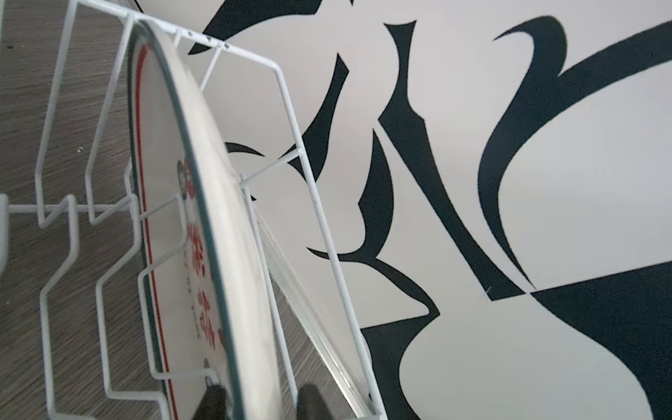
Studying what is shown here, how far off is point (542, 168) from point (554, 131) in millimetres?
24

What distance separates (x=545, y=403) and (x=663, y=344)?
92 mm

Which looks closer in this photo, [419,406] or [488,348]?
[488,348]

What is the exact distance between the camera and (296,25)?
11.61 inches

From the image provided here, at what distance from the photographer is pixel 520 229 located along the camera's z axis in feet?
0.94

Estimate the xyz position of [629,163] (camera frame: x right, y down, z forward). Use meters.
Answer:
(0.168, -0.026, 0.250)

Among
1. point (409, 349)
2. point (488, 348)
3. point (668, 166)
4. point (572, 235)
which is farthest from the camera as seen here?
point (409, 349)

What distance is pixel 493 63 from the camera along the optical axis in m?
0.26

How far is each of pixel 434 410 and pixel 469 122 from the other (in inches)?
10.56

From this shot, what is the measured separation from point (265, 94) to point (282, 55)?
39 mm

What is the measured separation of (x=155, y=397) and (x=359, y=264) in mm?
211

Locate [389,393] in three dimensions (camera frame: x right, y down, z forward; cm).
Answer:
(5.2, 18.2, 40.4)

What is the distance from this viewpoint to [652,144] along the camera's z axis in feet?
0.80

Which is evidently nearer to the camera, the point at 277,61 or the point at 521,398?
the point at 277,61

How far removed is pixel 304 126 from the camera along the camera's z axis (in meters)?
0.33

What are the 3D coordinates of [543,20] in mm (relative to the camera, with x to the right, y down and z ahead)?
(119, -106, 237)

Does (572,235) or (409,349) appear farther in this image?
(409,349)

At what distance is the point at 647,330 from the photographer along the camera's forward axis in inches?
11.08

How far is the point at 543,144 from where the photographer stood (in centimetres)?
26.2

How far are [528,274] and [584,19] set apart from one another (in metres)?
0.16

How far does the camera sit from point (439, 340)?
0.35 m

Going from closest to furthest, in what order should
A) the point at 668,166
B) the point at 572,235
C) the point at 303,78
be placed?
1. the point at 668,166
2. the point at 572,235
3. the point at 303,78

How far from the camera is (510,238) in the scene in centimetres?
29.3
